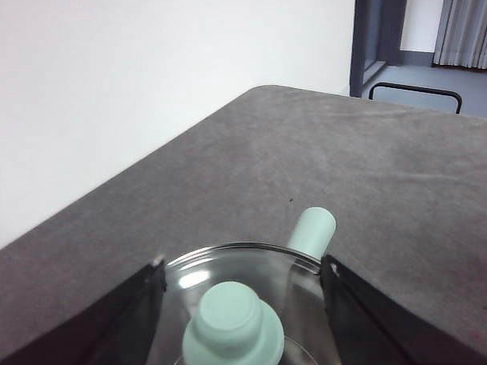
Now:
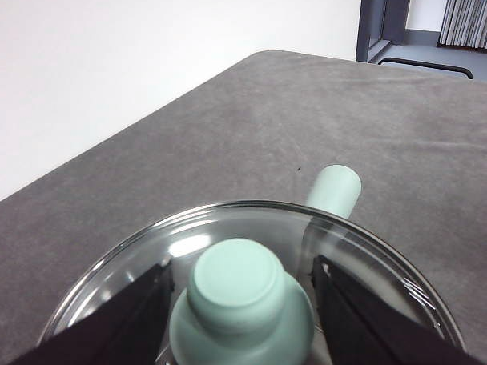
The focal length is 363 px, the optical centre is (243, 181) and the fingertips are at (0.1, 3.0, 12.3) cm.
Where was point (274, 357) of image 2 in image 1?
[254, 364]
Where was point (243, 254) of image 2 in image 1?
[232, 294]
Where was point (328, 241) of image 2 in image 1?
[303, 275]
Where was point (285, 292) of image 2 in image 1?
[264, 319]
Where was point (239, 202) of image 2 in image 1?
[236, 244]
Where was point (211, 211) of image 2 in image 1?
[214, 252]
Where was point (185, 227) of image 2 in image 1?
[191, 265]
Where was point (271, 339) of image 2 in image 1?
[252, 352]
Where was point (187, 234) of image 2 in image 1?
[193, 269]
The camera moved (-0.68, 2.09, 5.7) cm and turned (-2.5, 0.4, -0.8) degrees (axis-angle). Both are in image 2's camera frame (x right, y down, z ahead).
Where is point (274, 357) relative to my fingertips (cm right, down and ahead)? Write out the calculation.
In image 1: (254, 364)
Lens distortion: small
Corrected for the turn = (254, 364) rotated by (2.5, -0.4, 0.8) degrees = (249, 345)
Parallax in x = 249 − 274 = -25 px
Pixels from centre = 249 − 243 = 6 px
Depth = (focal length × move right − pixels from centre × move ahead) ÷ parallax = (363 × (-0.68) − 6 × 5.7) ÷ (-25) = (-246.84 − 34.2) ÷ (-25) = -281.04 ÷ (-25) = 11.2 cm
Right of the camera = (x − centre x) × depth ÷ focal length = (274 − 243) × 11.2 ÷ 363 = 1.0 cm
Down from the camera = (y − centre y) × depth ÷ focal length = (357 − 181) × 11.2 ÷ 363 = 5.4 cm
Offset = (right, down, depth) − fingertips = (1.0, 5.4, 11.2) − (0.1, 3.0, 12.3) = (0.9, 2.4, -1.1) cm
Is that point where the fingertips would close? no
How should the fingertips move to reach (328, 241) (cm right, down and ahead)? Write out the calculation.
In image 1: (303, 275)
Lens distortion: small
Corrected for the turn = (303, 275) rotated by (2.5, -0.4, 0.8) degrees = (299, 259)
Parallax in x = 299 − 328 = -29 px
Pixels from centre = 299 − 243 = 56 px
Depth = (focal length × move right − pixels from centre × move ahead) ÷ parallax = (363 × (-0.68) − 56 × 5.7) ÷ (-29) = (-246.84 − 319.2) ÷ (-29) = -566.04 ÷ (-29) = 19.5 cm
Right of the camera = (x − centre x) × depth ÷ focal length = (328 − 243) × 19.5 ÷ 363 = 4.6 cm
Down from the camera = (y − centre y) × depth ÷ focal length = (241 − 181) × 19.5 ÷ 363 = 3.2 cm
Offset = (right, down, depth) − fingertips = (4.6, 3.2, 19.5) − (0.1, 3.0, 12.3) = (4.5, 0.2, 7.2) cm
Is that point where the fingertips would close? no
